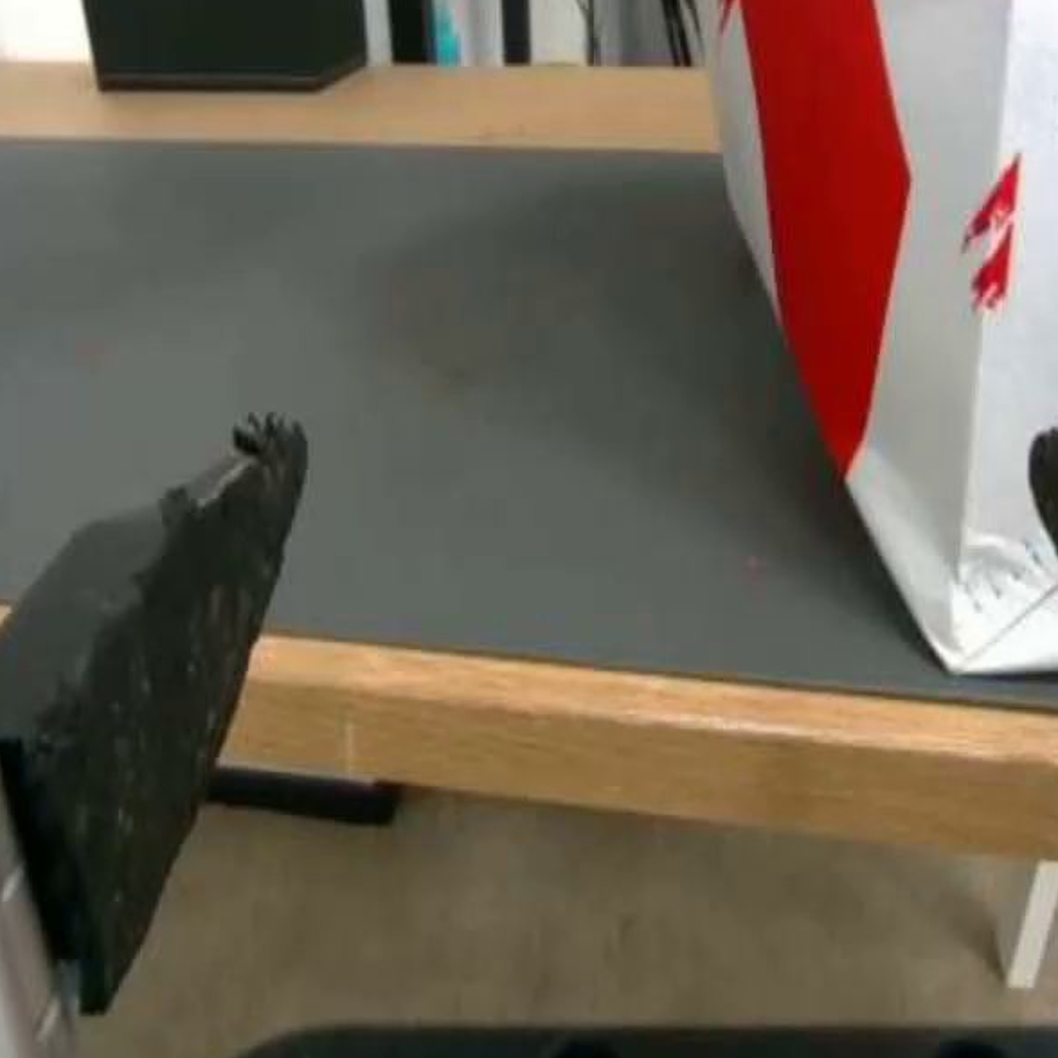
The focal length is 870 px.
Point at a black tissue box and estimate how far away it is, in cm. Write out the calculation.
Location: (195, 8)
Edge pixels: (84, 9), (361, 4)
Size in the image = sqrt((361 - 84)**2 + (9 - 4)**2) = 277 px
Physical size ~ 22.8 cm
Depth = focal length * physical size / size in the image = 870 * 22.8 / 277 = 71.6 cm
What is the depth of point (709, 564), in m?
0.261
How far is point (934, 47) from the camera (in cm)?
18.4
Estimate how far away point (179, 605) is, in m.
0.093
